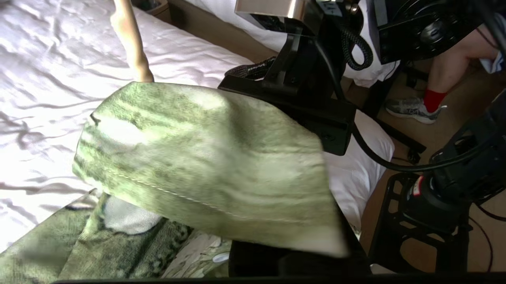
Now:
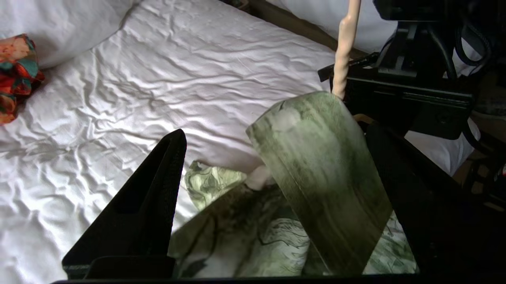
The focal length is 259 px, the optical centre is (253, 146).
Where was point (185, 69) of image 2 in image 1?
[73, 90]
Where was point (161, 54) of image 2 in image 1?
[41, 70]
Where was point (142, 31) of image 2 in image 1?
[14, 38]
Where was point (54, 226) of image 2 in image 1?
out of view
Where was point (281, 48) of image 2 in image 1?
[194, 61]
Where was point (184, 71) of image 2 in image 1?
[72, 92]
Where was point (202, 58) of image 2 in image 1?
[97, 75]
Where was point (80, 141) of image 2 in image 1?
out of view
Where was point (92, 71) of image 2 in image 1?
out of view
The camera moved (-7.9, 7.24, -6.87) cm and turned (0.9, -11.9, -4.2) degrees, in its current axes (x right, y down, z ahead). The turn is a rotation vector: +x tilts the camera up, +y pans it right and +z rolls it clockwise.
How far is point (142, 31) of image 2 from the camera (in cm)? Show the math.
Same point in image 1: (14, 38)
Lens distortion: small
Corrected for the turn = (14, 38) rotated by (-0.9, 11.9, 4.2) degrees = (106, 45)
Parallax in x = 106 - 142 = -36 px
Pixels from centre = 106 - 253 = -147 px
Depth = (focal length * move right - pixels from centre * move ahead) / parallax = (259 * (-7.9) - (-147) * (-6.87)) / (-36) = (-2046.1 - 1009.89) / (-36) = -3055.99 / (-36) = 84.9 cm
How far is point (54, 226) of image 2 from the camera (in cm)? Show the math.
Same point in image 1: out of view, so can't triangulate
Depth: about 50.0 cm
